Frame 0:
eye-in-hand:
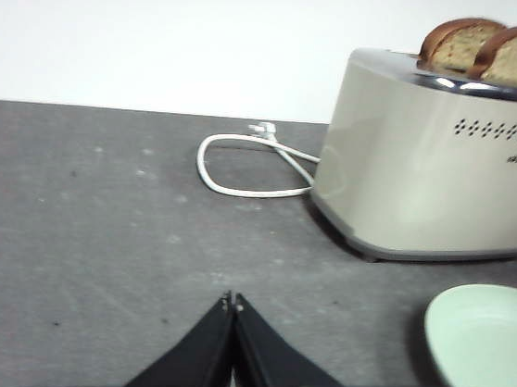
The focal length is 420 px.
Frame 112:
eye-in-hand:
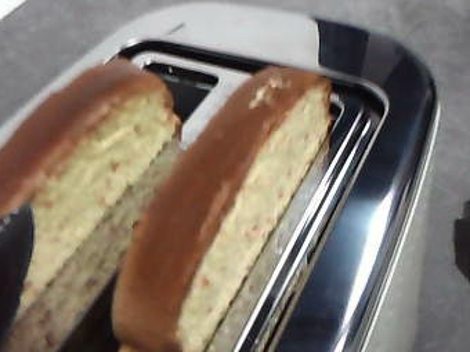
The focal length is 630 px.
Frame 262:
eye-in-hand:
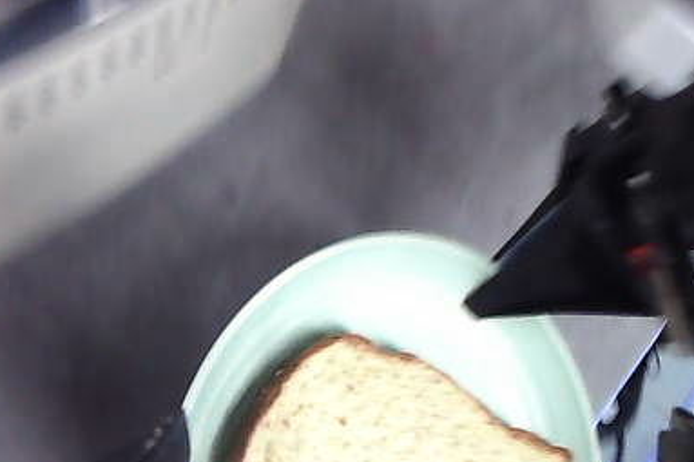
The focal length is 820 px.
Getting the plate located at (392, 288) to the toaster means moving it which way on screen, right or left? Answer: left
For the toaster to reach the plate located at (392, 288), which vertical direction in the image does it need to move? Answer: down
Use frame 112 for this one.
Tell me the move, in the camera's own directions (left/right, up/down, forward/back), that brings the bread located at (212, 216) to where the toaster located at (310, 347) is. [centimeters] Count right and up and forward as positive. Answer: [2.5, -3.7, 1.3]
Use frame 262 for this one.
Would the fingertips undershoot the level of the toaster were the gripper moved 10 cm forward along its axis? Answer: yes
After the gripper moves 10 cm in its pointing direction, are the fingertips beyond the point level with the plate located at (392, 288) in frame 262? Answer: no
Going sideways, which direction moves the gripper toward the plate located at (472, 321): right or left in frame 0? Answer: right
